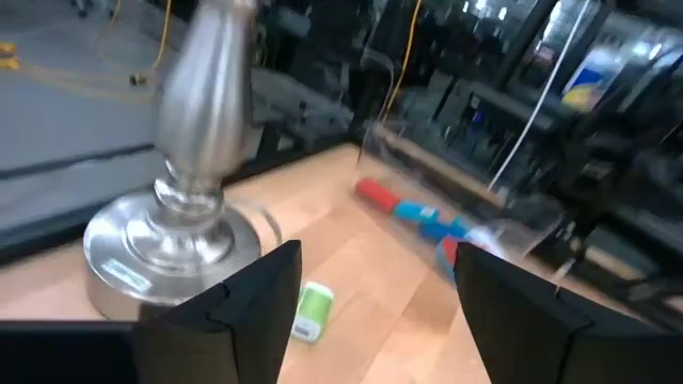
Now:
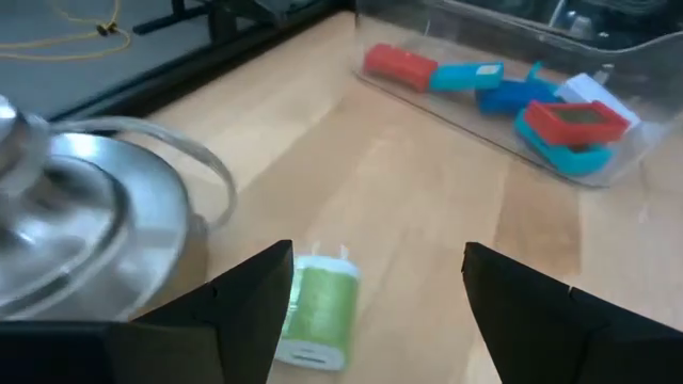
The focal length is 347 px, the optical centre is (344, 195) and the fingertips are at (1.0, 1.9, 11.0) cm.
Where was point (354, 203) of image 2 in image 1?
[335, 268]
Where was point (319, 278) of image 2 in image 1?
[314, 293]
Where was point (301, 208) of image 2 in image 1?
[305, 263]
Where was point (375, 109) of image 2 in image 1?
[355, 218]
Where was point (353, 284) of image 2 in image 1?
[329, 302]
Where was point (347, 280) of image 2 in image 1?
[326, 298]
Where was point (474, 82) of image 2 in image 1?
[419, 217]
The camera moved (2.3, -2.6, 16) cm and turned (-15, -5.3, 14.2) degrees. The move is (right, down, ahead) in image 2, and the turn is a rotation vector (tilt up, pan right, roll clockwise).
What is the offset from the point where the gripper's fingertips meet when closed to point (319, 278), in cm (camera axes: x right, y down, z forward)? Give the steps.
In image 1: (314, 293)
Lens distortion: small
With the camera's turn undone = (314, 293) rotated by (15, 5.3, -14.2) degrees = (360, 201)
Shift in y = 201 - 278 = -77 px
Pixels from centre = 201 - 195 = 6 px
Depth = (focal length * move down - pixels from centre * move ahead) / shift = (347 * (-2.6) - 6 * 16) / (-77) = (-902.2 - 96) / (-77) = -998.2 / (-77) = 13.0 cm
Right of the camera = (x - centre x) * depth / focal length = (319 - 344) * 13.0 / 347 = -0.9 cm
Down from the camera = (y - centre y) * depth / focal length = (278 - 195) * 13.0 / 347 = 3.1 cm
Offset = (right, down, depth) - fingertips = (-0.9, 3.1, 13.0) - (1.0, 1.9, 11.0) = (-1.9, 1.2, 2.0) cm
Between the fingers? no
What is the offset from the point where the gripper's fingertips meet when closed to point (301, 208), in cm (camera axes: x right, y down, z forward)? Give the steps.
In image 1: (305, 263)
Lens distortion: small
With the camera's turn undone = (305, 263) rotated by (15, 5.3, -14.2) degrees = (344, 175)
Shift in x = 344 - 301 = 43 px
Pixels from centre = 344 - 344 = 0 px
Depth = (focal length * move right - pixels from centre * move ahead) / shift = (347 * 2.3 - 0 * 16) / 43 = (798.1 - 0) / 43 = 798.1 / 43 = 18.6 cm
Right of the camera = (x - centre x) * depth / focal length = (301 - 344) * 18.6 / 347 = -2.3 cm
Down from the camera = (y - centre y) * depth / focal length = (208 - 195) * 18.6 / 347 = 0.7 cm
Offset = (right, down, depth) - fingertips = (-2.3, 0.7, 18.6) - (1.0, 1.9, 11.0) = (-3.3, -1.2, 7.6) cm
Between the fingers? no
